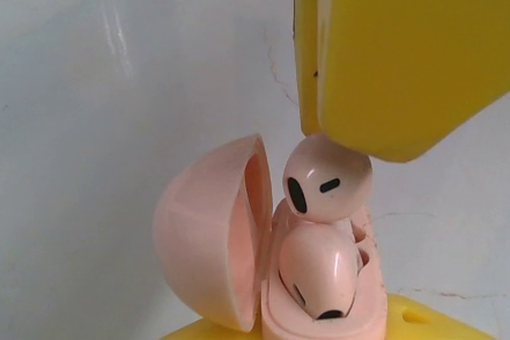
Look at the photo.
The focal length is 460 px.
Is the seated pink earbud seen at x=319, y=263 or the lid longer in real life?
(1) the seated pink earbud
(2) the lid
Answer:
2
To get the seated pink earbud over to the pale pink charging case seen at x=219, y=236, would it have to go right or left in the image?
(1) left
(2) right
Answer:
1
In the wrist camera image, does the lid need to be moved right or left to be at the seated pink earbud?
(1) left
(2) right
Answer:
2
